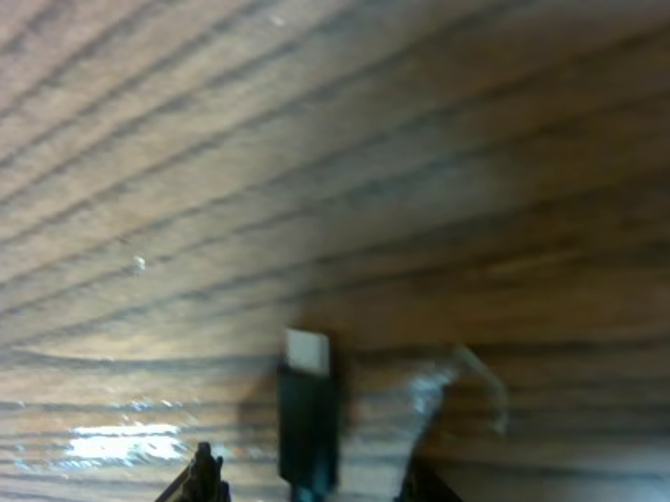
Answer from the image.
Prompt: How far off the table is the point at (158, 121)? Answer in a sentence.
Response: Its height is 0 millimetres.

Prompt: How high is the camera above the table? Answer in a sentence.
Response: It's 77 millimetres up.

